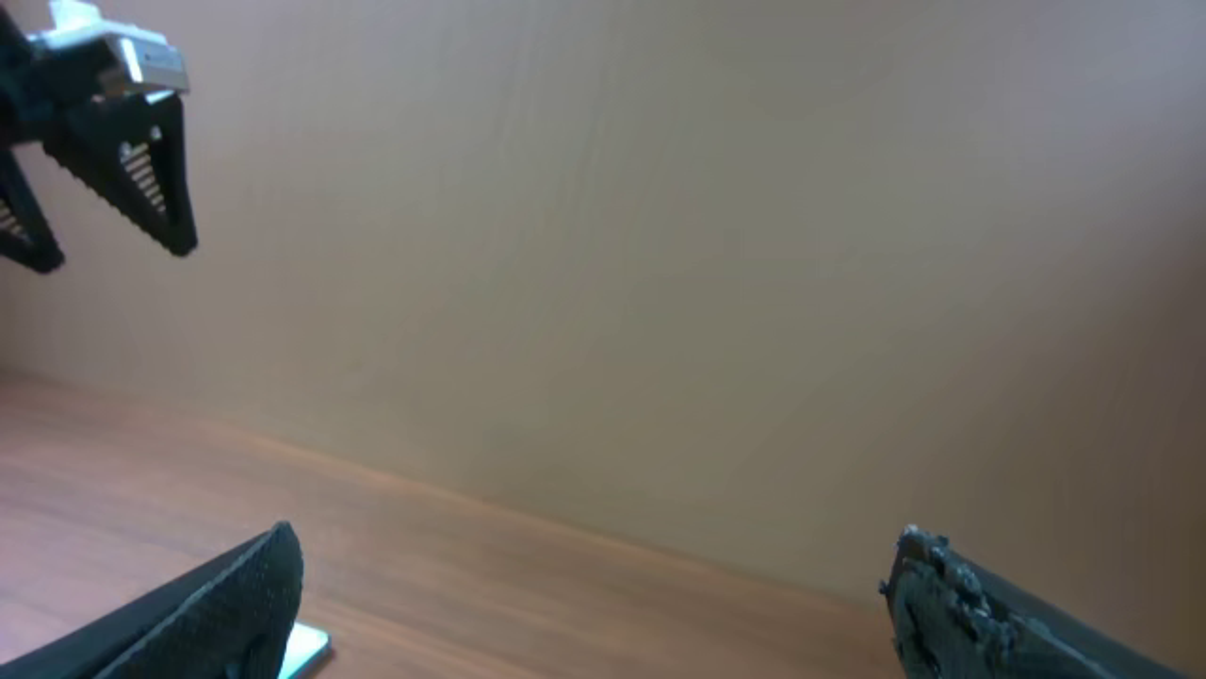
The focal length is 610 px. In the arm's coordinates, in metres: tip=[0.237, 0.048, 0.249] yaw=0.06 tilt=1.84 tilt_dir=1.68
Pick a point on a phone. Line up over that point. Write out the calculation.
Phone: pixel (308, 649)
Where the gripper would land: below the picture
Gap right in the picture ≈ -0.158 m
Gap up in the picture ≈ 0.286 m
Picture right, in the arm's axes = (cos(yaw), sin(yaw)) = (cos(0.06), sin(0.06)) = (0.998, 0.060)
Picture up, in the arm's axes = (-sin(yaw), cos(yaw)) = (-0.060, 0.998)
Move = gap right × picture right + gap up × picture up = -0.158 × (0.998, 0.060) + 0.286 × (-0.060, 0.998) = (-0.175, 0.276) m
New position = tip + move = (0.237, 0.048) + (-0.175, 0.276) = (0.062, 0.324) m
Distance to move = √((-0.175)² + 0.276²) = 0.327 m
Lined up already (within 0.02 m)? 0.327 ≥ 0.02, so no
